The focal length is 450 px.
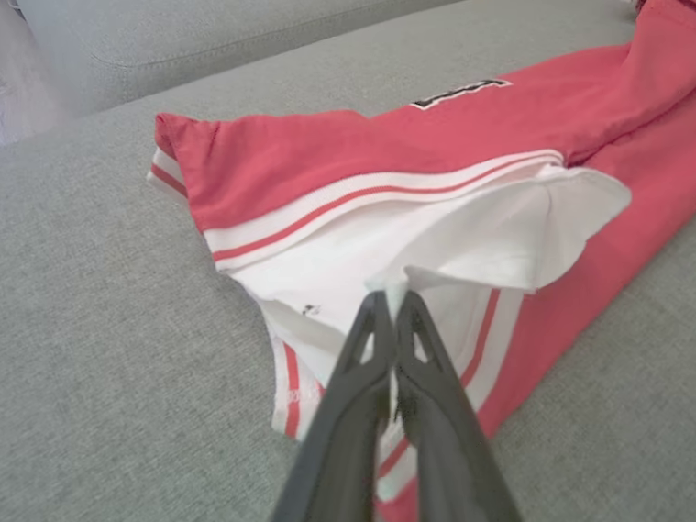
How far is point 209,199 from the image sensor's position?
18.4 cm

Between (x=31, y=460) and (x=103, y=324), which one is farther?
(x=103, y=324)

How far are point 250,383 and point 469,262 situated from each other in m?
0.09

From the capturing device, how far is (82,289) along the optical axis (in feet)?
0.66

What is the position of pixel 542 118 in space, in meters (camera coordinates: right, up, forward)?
(0.106, 0.078, 0.237)

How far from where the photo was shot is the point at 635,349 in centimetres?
16.9

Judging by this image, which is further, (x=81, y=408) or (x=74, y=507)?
(x=81, y=408)

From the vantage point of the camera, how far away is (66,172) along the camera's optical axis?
0.884 feet

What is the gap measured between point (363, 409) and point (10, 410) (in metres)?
0.16

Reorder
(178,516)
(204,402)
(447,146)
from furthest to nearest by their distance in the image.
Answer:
(447,146) > (204,402) > (178,516)

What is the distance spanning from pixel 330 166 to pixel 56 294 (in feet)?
0.42

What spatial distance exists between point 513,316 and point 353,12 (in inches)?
20.87

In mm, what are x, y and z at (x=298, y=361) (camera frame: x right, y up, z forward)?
(-17, -35, 157)

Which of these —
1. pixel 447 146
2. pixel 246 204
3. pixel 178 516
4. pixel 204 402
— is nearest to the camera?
pixel 178 516

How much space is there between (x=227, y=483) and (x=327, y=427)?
3.74 inches

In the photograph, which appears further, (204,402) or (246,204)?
(246,204)

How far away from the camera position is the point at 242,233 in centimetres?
18.1

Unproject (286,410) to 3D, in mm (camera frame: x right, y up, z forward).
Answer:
(-20, -49, 148)

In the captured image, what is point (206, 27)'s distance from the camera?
512mm

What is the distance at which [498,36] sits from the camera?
36.7 cm

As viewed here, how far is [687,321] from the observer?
0.18 metres

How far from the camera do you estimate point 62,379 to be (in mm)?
172
